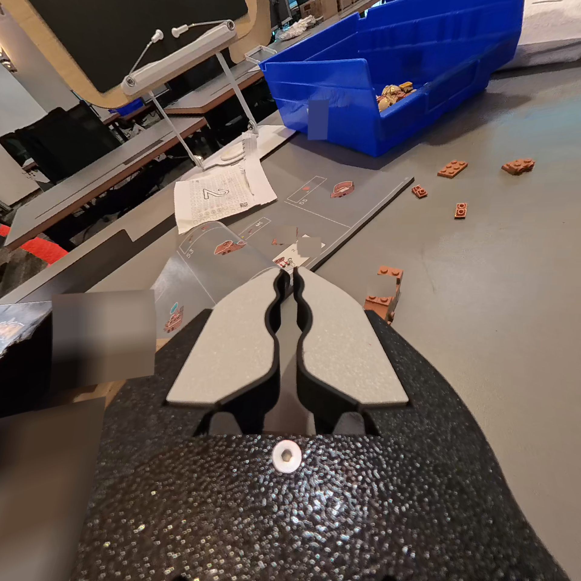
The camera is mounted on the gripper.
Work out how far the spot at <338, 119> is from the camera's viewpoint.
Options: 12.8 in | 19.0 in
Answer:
12.8 in
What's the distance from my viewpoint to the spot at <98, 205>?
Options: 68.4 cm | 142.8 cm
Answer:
142.8 cm
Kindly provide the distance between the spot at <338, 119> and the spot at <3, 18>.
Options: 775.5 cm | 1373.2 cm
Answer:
775.5 cm
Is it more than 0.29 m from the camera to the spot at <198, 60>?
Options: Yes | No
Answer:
Yes
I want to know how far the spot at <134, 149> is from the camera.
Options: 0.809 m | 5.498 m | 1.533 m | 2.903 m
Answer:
1.533 m
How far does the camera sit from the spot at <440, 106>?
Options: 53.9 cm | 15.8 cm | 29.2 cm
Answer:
29.2 cm
